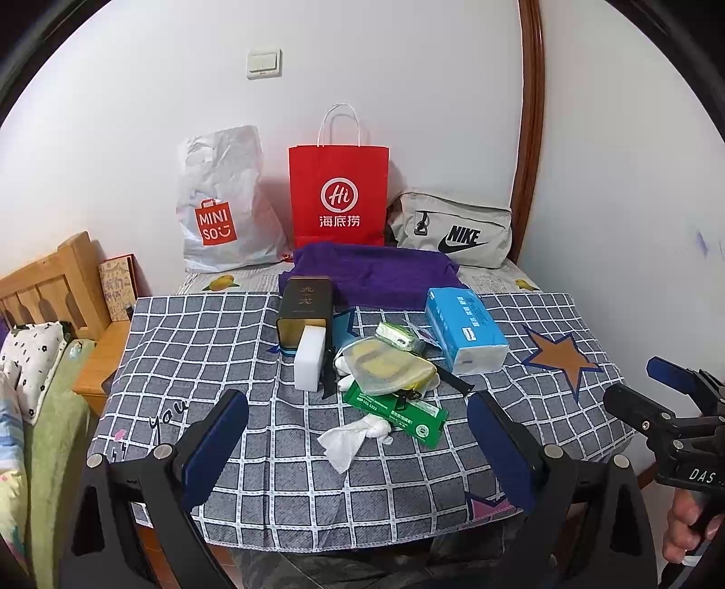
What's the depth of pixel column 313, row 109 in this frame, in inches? Pixel column 313, row 109 sits about 22.4in away.
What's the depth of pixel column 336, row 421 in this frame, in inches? Pixel column 336, row 421 sits about 12.6in away.
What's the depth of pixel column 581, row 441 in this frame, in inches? Pixel column 581, row 441 sits about 10.8in away.
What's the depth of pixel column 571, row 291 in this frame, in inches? Pixel column 571, row 291 sits about 24.6in away.
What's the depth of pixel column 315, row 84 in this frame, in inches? Pixel column 315, row 84 sits about 20.7in away.
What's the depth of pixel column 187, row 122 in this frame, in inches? Pixel column 187, row 122 sits about 19.9in away.
